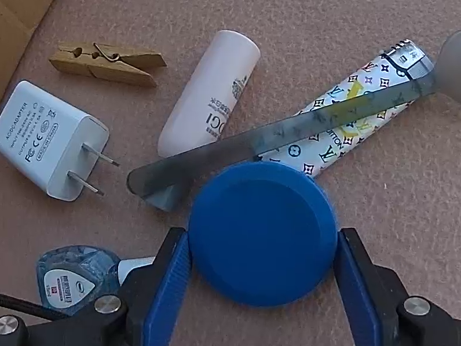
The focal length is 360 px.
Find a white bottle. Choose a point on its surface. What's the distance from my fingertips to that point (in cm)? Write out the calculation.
Where the fingertips would meet: pixel (264, 243), depth ≈ 12.9 cm
White bottle: pixel (211, 95), depth ≈ 12.7 cm
Ahead = object depth - fingertip depth = 12.7 - 12.9 = -0.2 cm
Right of the fingertips ≈ -1.9 cm
Down from the fingertips ≈ -5.4 cm
Total distance = √(ahead² + right² + down²) = √((-0.2)² + (-1.9)² + (-5.4)²) = 5.7 cm
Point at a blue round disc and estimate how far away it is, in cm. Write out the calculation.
Position in the image: (262, 235)
Edges: (189, 215), (335, 252)
Size in the image = √((335 - 189)² + (252 - 215)²) = 151 px
Real size ≈ 4.8 cm
Distance from the camera = focal length · real size / size in the image = 360 · 4.8 / 151 = 11.4 cm
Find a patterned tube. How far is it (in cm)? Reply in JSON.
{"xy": [360, 83], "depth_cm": 13.2}
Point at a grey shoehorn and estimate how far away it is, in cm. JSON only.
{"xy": [317, 123], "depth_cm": 12.7}
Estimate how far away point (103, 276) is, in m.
0.114
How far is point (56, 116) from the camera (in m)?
0.124
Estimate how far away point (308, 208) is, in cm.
11.0
